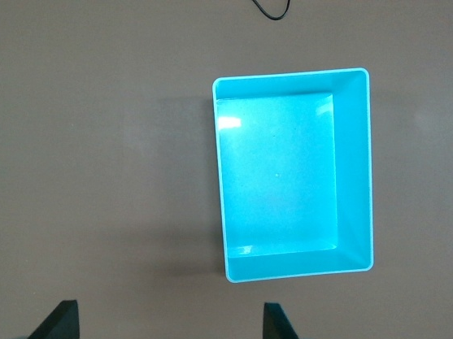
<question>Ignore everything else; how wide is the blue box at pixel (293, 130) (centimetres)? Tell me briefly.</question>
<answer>About 25.1 cm across.</answer>
